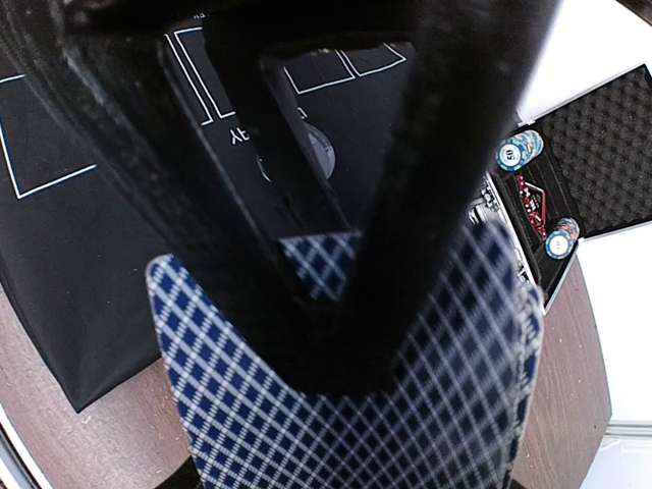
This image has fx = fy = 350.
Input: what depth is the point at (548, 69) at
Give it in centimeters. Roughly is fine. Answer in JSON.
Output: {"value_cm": 42}
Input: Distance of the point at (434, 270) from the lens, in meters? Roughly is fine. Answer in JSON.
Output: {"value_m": 0.04}
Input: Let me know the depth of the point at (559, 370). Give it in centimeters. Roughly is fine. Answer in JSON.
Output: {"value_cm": 40}
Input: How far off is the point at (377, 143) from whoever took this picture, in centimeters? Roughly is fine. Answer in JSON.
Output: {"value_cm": 30}
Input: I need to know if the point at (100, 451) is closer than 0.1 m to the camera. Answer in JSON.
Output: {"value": false}
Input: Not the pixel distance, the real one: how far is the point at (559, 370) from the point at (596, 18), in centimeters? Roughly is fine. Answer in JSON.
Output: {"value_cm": 51}
